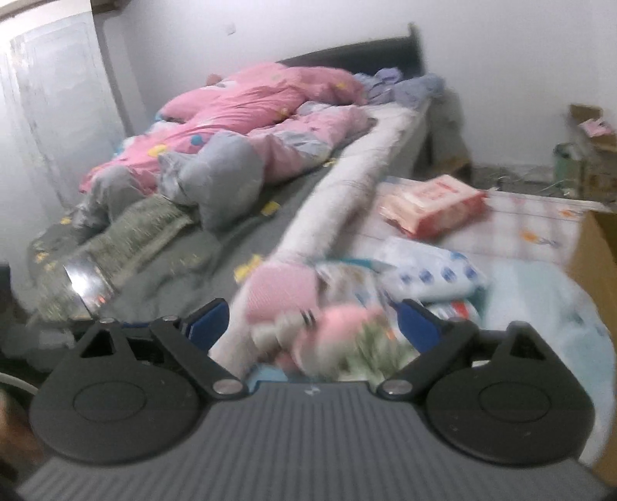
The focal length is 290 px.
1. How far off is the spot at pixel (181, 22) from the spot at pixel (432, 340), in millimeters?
Roughly 3386 millimeters.
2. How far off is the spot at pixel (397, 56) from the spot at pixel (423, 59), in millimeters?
Roughly 173 millimeters.
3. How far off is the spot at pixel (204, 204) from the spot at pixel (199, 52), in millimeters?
Roughly 2687 millimeters.
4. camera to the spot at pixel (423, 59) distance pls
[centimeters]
Roughly 148 centimeters.
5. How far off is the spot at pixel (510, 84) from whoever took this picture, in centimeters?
Roughly 127 centimeters.
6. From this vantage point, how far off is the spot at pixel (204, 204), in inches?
Roughly 21 inches.
